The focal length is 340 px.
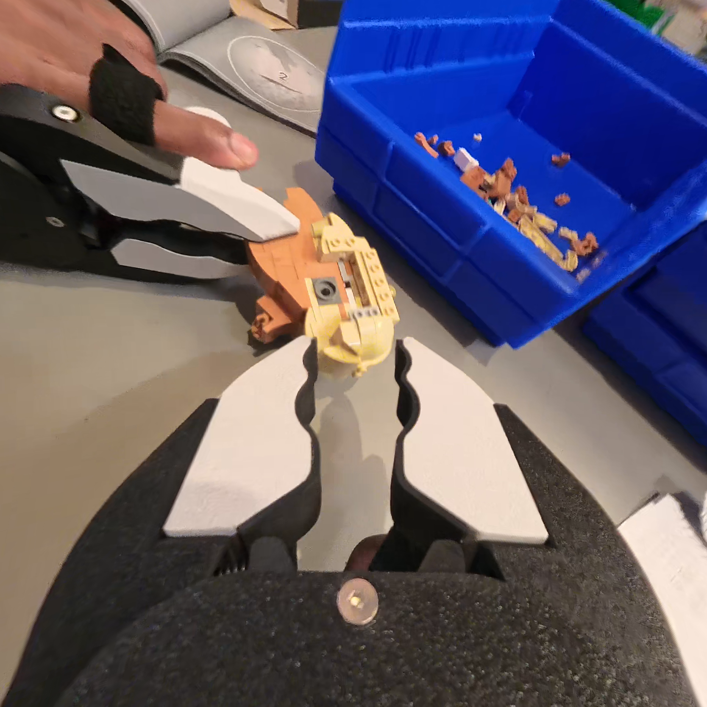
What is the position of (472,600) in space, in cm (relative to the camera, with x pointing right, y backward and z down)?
(1.8, -4.9, 3.6)

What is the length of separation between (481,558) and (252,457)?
5.0cm

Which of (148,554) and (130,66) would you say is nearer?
(148,554)

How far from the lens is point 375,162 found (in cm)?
22.3

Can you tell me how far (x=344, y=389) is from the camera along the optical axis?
7.97 inches

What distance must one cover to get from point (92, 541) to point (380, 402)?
15.7cm

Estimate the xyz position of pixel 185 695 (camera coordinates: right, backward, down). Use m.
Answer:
(-0.020, -0.040, 0.041)

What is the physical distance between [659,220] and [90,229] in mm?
306

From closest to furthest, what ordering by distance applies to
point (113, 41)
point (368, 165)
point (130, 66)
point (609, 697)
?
point (609, 697)
point (130, 66)
point (113, 41)
point (368, 165)

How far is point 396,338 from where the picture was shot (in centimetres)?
23.1

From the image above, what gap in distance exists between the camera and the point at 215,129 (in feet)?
0.49

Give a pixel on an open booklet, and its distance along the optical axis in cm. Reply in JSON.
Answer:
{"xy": [233, 53], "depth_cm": 33.0}

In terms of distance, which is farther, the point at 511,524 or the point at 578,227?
the point at 578,227

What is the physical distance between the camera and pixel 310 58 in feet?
1.31

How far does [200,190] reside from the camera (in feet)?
0.47

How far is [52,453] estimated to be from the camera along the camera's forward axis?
0.495 ft

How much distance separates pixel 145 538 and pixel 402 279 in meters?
0.23

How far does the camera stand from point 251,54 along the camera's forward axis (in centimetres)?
34.1
